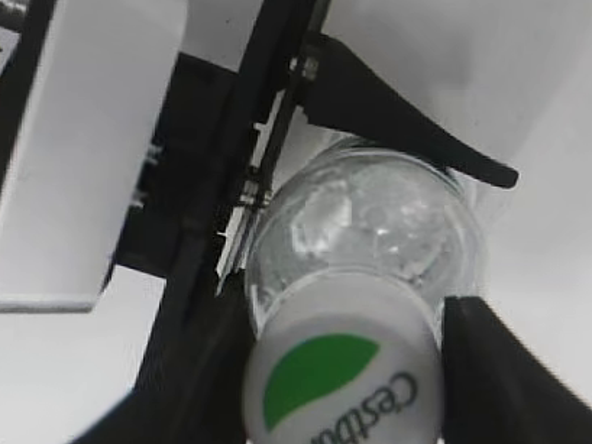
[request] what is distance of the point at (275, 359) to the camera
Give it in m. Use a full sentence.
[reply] The point at (275, 359) sits 0.105 metres from the camera.
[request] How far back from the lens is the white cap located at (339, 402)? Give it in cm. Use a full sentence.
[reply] The z-distance from the camera to the white cap located at (339, 402) is 10.4 centimetres.
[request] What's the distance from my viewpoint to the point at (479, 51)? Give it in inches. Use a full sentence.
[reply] The point at (479, 51) lies at roughly 9.9 inches from the camera.
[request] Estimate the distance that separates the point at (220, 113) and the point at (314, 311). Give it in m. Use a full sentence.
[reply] The vector from the point at (220, 113) to the point at (314, 311) has a length of 0.096 metres.
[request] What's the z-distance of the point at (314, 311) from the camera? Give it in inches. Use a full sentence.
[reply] The point at (314, 311) sits 4.2 inches from the camera.
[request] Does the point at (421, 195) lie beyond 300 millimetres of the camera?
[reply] No
